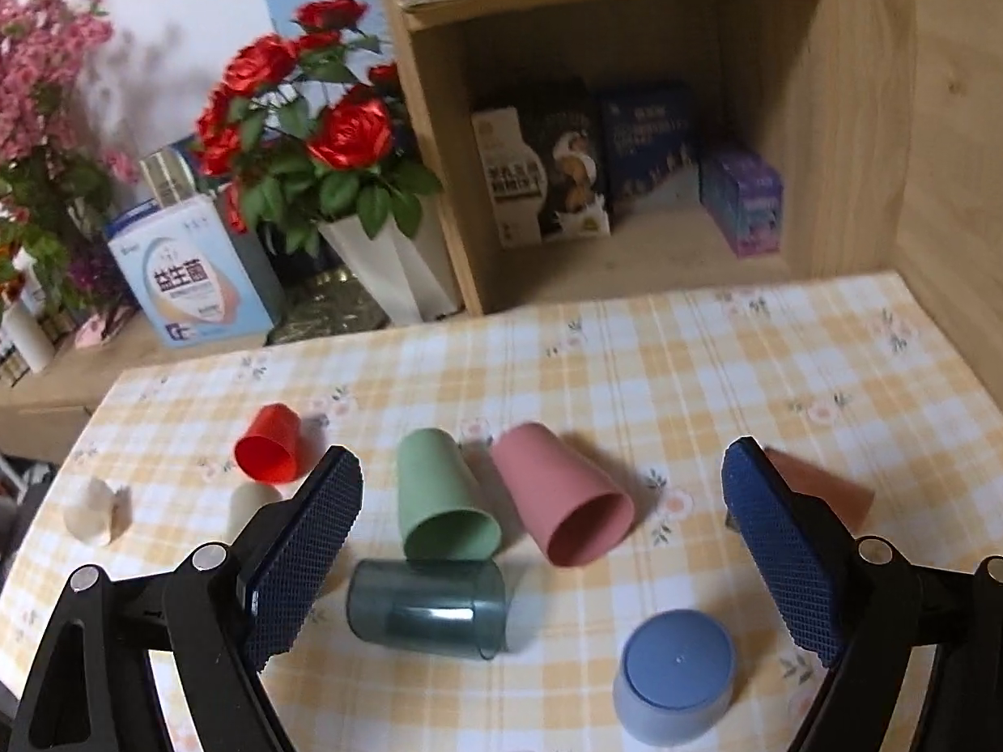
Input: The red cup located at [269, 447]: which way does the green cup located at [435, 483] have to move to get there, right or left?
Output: left
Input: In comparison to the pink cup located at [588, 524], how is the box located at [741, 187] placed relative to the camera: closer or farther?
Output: farther
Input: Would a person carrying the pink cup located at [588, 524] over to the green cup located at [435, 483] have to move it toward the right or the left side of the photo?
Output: left
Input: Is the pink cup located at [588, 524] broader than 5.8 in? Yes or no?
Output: no
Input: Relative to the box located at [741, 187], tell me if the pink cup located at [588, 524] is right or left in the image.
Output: left
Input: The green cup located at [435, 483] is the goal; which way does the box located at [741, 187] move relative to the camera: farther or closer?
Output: closer
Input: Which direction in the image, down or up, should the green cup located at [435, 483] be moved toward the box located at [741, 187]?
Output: up
